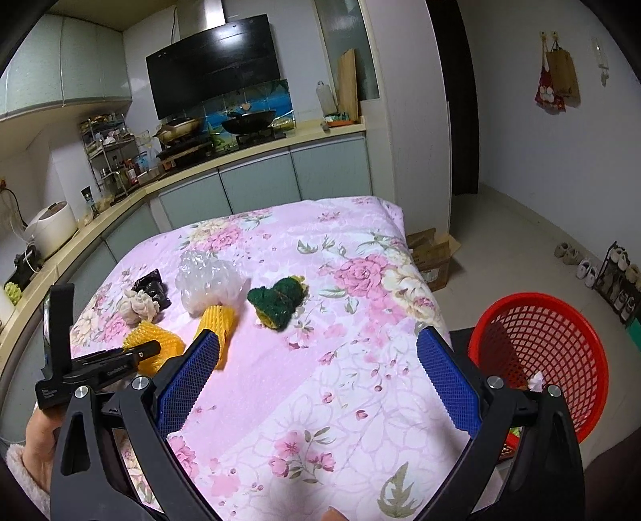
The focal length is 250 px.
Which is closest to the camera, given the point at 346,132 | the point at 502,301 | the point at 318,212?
the point at 502,301

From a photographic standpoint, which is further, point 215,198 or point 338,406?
point 215,198

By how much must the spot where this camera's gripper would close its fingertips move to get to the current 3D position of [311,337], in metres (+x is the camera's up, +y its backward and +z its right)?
(-0.038, -0.111, -0.008)

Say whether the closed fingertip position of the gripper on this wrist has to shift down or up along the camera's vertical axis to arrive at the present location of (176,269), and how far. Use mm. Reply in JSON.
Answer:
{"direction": "up", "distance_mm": 26}

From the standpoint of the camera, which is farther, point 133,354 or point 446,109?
point 446,109

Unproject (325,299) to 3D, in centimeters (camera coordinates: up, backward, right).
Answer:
(-4.0, -27.6, 0.8)

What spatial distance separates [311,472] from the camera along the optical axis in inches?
5.11

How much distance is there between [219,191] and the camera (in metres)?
1.119

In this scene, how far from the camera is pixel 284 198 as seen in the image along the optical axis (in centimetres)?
120.8

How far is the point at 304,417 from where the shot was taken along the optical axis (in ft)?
0.556

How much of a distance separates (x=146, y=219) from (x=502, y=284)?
1890 mm

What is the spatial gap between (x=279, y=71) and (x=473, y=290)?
168.3 centimetres

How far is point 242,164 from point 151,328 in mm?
1010

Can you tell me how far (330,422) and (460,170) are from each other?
2362mm

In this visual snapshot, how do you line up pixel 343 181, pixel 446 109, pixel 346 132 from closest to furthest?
pixel 446 109 < pixel 346 132 < pixel 343 181

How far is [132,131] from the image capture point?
1198 millimetres

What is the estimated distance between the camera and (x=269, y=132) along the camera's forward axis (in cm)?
126.2

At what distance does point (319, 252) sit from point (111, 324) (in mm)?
384

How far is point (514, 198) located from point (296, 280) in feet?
7.373

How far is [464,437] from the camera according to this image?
4.87 inches

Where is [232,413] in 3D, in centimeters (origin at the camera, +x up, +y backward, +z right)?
(-13.4, -18.0, -7.6)

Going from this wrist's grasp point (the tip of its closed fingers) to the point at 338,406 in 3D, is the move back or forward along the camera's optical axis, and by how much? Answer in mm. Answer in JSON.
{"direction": "forward", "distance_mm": 42}

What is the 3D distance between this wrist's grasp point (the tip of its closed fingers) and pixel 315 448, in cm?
10.2

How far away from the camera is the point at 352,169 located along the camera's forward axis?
3.872 feet

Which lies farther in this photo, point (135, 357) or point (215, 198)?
point (215, 198)

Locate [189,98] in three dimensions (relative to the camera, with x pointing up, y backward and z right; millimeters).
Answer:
(1041, -1145, -815)

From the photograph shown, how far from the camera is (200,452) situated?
0.482 ft
